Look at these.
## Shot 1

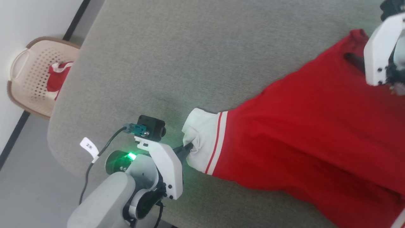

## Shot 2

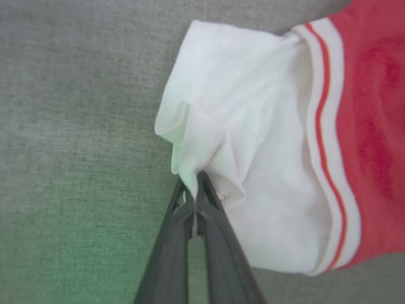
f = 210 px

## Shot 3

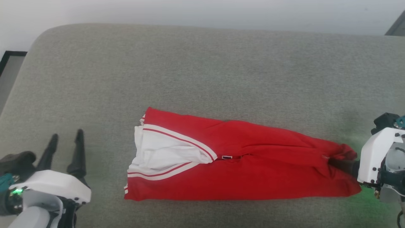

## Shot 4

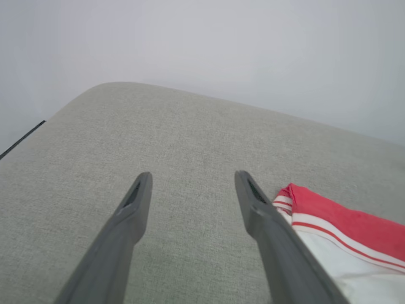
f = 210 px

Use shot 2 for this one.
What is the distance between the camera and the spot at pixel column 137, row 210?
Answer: Approximately 9.5 cm.
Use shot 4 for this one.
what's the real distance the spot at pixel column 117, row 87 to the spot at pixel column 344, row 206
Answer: Approximately 41.7 cm.
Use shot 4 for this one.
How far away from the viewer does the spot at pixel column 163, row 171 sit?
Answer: Approximately 25.0 cm.
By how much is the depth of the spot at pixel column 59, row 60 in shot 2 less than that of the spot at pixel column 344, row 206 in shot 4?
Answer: 16.0 cm.
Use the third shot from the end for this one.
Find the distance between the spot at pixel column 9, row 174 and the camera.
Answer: Approximately 8.0 cm.
